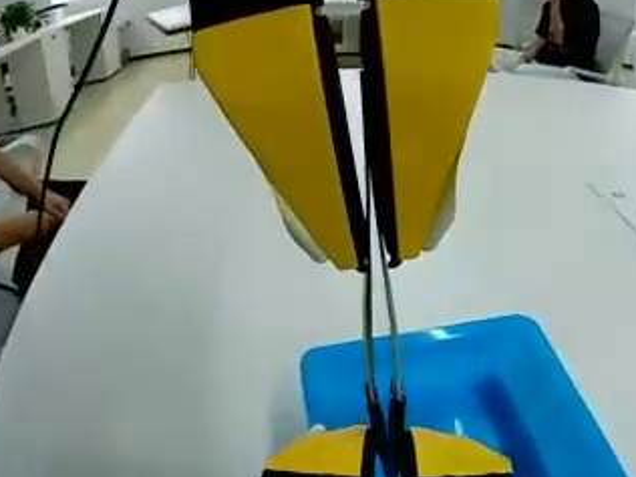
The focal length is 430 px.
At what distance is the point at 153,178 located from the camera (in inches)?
17.44

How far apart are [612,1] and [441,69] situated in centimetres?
467.7

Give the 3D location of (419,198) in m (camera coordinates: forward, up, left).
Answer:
(0.071, 0.007, -0.017)

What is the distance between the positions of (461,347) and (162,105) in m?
0.612

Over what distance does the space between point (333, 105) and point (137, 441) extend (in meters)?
0.219

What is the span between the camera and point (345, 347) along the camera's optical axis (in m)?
0.192

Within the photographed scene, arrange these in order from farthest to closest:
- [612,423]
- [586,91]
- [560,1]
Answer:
[560,1] > [586,91] > [612,423]

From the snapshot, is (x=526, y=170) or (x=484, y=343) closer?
(x=484, y=343)

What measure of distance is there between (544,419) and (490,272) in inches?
5.72

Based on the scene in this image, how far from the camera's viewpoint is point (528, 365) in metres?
0.193

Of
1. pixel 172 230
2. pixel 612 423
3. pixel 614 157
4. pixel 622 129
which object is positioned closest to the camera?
pixel 612 423

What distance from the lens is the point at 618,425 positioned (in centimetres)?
18.8

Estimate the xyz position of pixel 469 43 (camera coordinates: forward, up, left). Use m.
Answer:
(0.062, 0.032, -0.024)

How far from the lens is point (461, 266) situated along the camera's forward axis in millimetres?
312

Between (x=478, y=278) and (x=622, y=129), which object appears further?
(x=622, y=129)

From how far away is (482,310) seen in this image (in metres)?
0.274

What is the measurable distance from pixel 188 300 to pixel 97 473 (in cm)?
14.0

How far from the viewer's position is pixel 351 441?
9.7cm

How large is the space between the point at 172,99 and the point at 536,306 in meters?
0.633

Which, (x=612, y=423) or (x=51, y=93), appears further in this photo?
(x=51, y=93)

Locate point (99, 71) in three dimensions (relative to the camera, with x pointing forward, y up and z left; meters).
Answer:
(3.598, 1.605, 2.223)

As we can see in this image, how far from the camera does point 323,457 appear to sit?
0.090 metres

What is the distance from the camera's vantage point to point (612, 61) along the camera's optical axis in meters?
1.729
